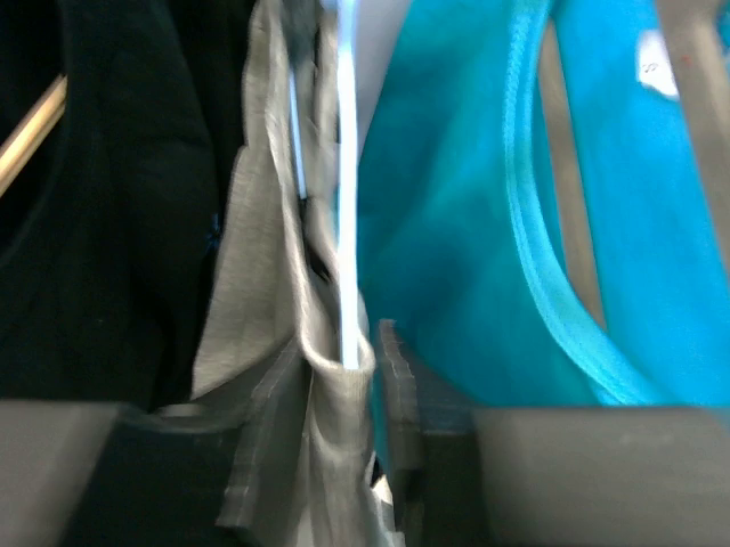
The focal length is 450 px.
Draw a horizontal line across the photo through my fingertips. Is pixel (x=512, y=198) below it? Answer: no
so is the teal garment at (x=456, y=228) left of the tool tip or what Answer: no
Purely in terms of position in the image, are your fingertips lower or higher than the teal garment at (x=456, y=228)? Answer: lower
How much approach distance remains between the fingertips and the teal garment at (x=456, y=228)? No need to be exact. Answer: about 9 centimeters
